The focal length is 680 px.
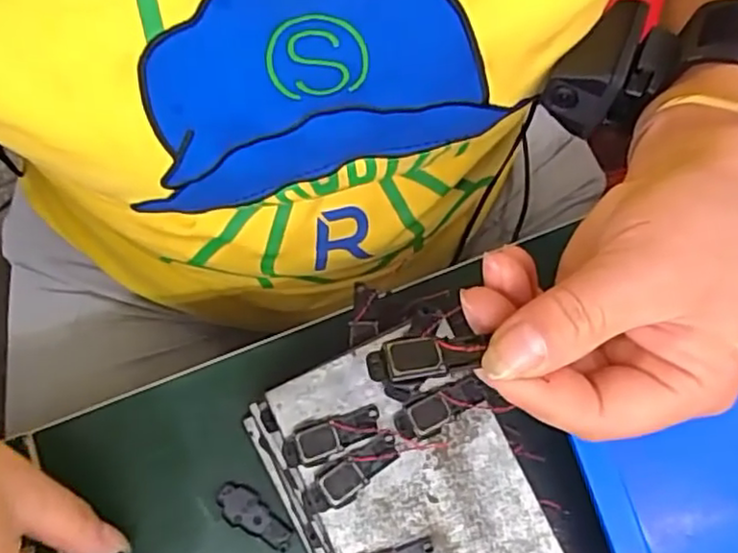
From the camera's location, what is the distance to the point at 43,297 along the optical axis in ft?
1.646

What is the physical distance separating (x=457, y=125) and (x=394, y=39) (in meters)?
0.052

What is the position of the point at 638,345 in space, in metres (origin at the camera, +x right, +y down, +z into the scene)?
(0.083, 0.021, 0.207)

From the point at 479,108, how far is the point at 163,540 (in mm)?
236

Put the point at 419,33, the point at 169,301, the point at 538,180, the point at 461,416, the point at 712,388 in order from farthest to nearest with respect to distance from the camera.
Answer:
the point at 538,180, the point at 169,301, the point at 461,416, the point at 419,33, the point at 712,388

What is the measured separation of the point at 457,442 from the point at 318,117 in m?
0.141

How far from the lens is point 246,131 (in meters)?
0.266

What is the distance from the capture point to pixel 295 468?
0.882ft

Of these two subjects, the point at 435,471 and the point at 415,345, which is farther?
the point at 435,471

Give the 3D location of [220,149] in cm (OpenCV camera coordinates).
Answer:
(-5.9, -5.1, 27.0)

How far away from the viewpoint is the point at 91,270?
1.615 ft

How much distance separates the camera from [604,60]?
27.8 centimetres

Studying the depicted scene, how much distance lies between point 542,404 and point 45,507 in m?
0.198

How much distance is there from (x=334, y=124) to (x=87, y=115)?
9.3 cm

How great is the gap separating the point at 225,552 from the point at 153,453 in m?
0.056

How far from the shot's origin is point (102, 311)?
49.1cm

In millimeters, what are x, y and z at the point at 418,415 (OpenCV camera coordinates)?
(20, 55, 267)

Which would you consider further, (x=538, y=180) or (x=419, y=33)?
(x=538, y=180)

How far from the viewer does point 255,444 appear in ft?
1.011

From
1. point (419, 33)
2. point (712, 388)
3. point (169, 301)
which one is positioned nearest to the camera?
point (712, 388)

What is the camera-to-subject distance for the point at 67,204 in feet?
1.572

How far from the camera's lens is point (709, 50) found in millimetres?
254
